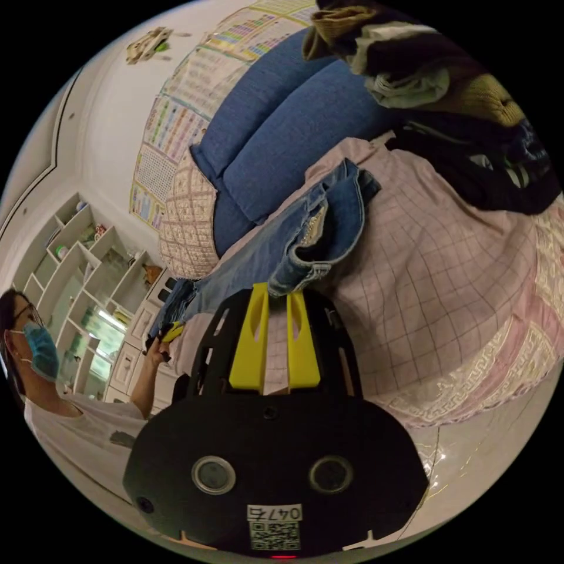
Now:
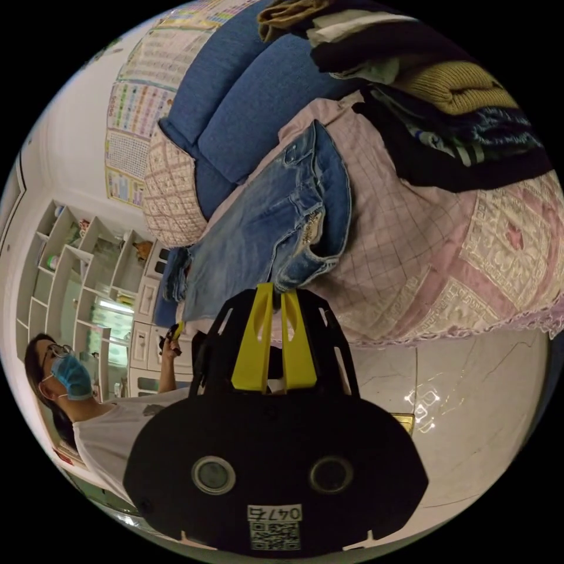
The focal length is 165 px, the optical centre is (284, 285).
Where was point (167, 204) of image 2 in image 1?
[182, 232]
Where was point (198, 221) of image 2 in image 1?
[210, 255]
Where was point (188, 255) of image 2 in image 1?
[193, 289]
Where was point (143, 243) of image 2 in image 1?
[152, 267]
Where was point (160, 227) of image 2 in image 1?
[172, 254]
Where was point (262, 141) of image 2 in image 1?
[287, 179]
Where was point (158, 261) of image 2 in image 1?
[163, 288]
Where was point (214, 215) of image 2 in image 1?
[227, 252]
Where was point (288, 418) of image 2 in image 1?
on the gripper
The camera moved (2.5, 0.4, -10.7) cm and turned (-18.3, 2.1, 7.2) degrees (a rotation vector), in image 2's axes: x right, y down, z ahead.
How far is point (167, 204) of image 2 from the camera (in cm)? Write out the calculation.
Match in image 1: (182, 232)
Lens distortion: too large to triangulate
Depth ≈ 101.2 cm
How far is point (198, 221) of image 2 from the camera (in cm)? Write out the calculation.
Match in image 1: (210, 255)
Lens distortion: too large to triangulate
Depth ≈ 112.0 cm
